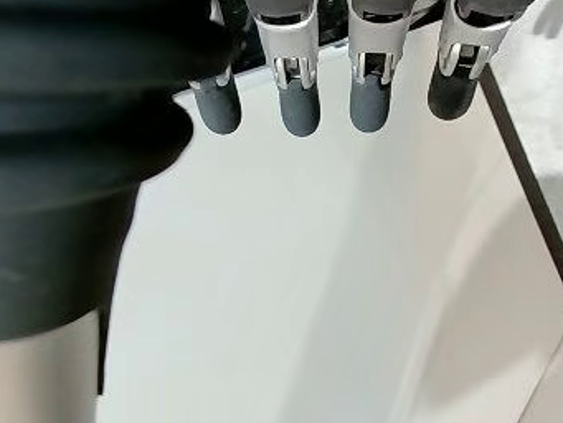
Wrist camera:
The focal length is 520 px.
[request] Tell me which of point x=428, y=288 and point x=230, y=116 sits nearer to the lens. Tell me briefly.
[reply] Point x=230, y=116 is closer.
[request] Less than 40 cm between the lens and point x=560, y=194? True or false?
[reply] False
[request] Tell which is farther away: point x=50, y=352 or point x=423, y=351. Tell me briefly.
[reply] Point x=423, y=351, it's more distant.
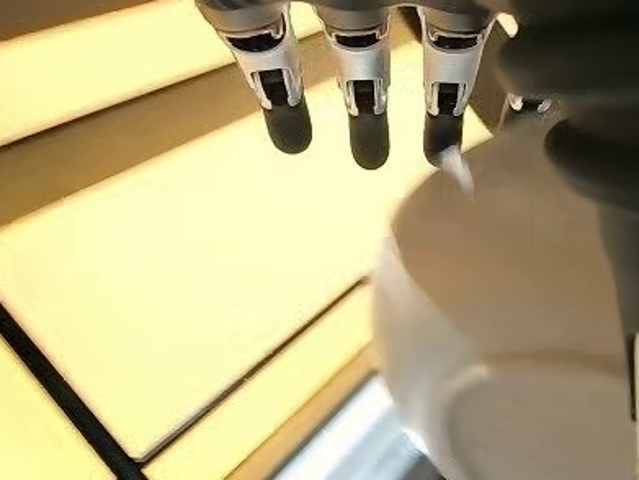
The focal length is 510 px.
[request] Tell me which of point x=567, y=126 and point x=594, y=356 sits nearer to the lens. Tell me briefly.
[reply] Point x=567, y=126 is closer.
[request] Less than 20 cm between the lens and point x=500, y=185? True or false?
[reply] True
